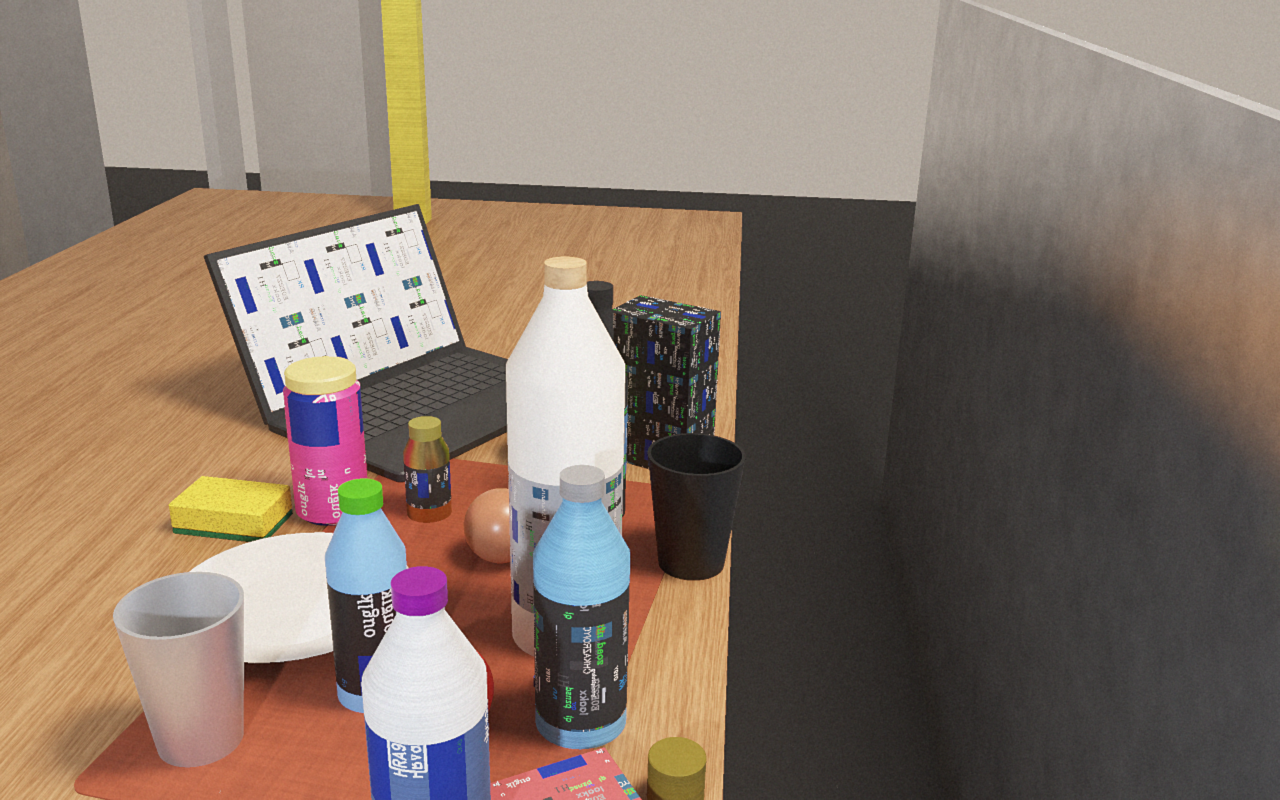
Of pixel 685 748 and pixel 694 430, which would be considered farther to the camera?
pixel 694 430

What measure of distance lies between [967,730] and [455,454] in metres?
0.831

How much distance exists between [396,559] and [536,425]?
136 mm

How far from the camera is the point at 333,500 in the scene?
106.6 cm

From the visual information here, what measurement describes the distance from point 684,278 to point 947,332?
1.443 ft

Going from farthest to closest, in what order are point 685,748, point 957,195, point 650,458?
point 957,195
point 650,458
point 685,748

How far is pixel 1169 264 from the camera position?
3.067ft

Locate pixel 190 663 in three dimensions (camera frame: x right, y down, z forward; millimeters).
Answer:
(-289, 170, 733)

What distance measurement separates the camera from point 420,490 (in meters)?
1.078

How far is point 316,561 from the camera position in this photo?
100.7cm

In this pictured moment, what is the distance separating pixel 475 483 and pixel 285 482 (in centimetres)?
19.4

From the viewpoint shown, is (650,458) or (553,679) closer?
(553,679)

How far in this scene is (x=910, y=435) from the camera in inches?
85.65

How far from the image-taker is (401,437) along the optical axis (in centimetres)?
124.0

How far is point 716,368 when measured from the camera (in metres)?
1.201

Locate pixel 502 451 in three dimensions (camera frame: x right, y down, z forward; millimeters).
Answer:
(-150, 56, 1244)

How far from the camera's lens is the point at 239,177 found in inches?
134.37
